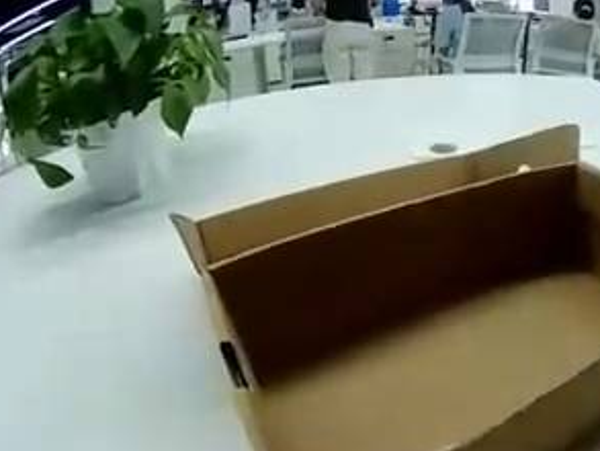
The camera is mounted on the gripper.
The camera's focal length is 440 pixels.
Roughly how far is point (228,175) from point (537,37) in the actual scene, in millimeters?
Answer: 2975 millimeters.
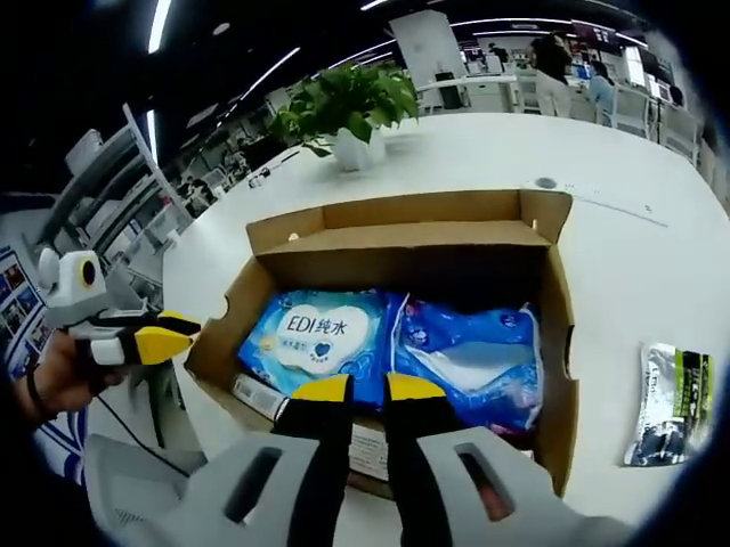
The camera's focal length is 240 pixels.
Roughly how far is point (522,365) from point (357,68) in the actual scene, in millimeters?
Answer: 584 millimeters.
